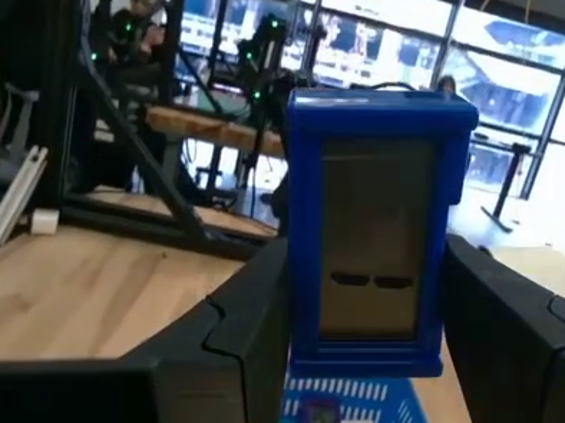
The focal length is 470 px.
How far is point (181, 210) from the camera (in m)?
0.671
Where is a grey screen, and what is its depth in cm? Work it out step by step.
Location: (369, 234)
Edges: (321, 238), (424, 240)
Span in the image = √((424 - 321)² + (240 - 238)²) = 103 px
Physical span ≈ 2.3 cm
Depth = focal length × physical span / span in the image = 470 × 2.3 / 103 = 10.5 cm
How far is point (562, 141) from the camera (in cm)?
440.9
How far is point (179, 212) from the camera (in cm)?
67.2
